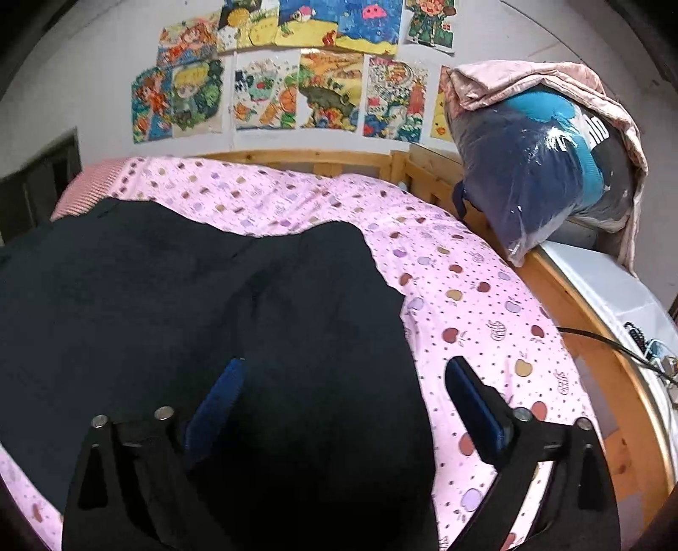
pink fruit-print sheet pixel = 466,297
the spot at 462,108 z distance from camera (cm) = 38.9
